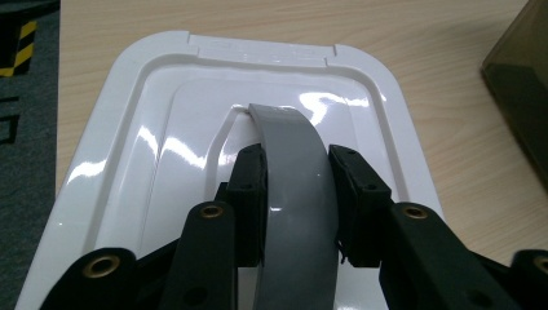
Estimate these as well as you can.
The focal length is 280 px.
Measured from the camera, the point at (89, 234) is 9.5 centimetres away.
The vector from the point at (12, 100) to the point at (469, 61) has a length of 127.7 centimetres.
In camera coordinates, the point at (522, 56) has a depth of 22.6 centimetres.
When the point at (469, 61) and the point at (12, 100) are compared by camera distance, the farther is the point at (12, 100).
